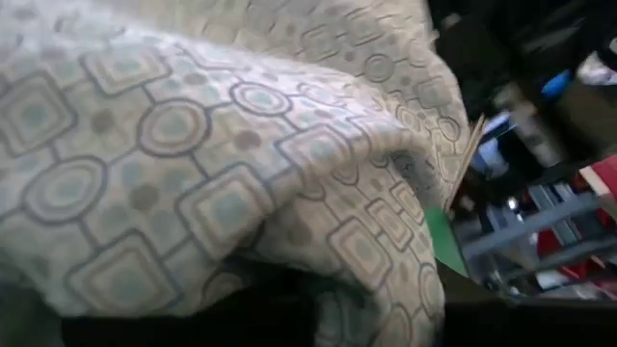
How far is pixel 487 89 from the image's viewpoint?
6.05 inches

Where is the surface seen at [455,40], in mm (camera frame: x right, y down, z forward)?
(72, -68, 155)

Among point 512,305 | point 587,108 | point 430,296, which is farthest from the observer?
point 587,108

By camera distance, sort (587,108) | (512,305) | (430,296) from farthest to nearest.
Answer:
(587,108) > (430,296) > (512,305)

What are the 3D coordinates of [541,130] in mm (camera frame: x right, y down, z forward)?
(113, -23, 151)

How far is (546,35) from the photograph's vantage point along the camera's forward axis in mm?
150

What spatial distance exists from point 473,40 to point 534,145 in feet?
0.20

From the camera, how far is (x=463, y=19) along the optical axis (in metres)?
0.15

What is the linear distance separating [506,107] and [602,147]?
0.141 feet

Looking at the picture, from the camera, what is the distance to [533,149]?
0.16 m

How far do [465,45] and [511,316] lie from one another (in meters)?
0.15

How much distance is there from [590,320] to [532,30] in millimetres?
164

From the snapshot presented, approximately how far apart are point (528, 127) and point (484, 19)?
0.191 ft

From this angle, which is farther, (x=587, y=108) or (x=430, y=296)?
(x=587, y=108)

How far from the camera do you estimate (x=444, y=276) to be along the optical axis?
0.07 meters

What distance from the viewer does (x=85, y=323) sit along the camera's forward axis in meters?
0.04

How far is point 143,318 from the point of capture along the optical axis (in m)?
0.04

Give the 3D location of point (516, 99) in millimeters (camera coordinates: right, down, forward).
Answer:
(103, -39, 156)

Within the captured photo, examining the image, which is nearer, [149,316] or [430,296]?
[149,316]

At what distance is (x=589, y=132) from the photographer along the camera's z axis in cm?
13.5

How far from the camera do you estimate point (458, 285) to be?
6.1 cm
